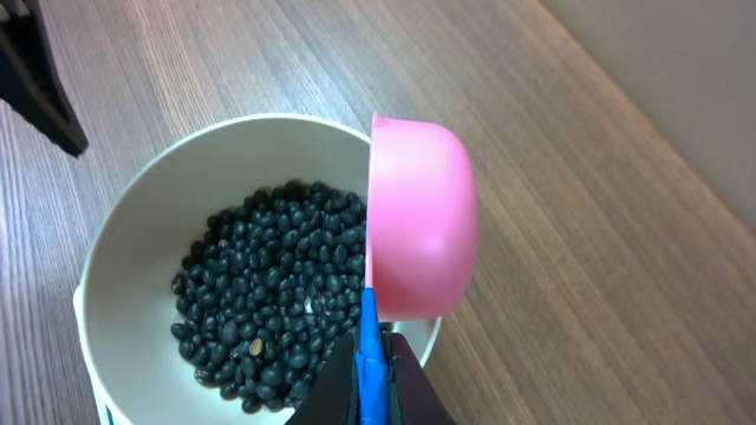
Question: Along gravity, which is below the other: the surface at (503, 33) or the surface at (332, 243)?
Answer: The surface at (503, 33)

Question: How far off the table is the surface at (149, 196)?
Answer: 9 cm

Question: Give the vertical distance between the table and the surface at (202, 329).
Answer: 6 cm

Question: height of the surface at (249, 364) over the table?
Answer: 6 cm

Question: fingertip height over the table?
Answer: 18 cm

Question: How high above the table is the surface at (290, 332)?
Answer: 6 cm

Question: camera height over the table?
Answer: 28 cm

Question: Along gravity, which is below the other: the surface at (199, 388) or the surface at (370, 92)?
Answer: The surface at (370, 92)

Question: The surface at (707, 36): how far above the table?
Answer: 7 cm

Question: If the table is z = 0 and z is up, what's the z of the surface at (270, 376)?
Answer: 6 cm

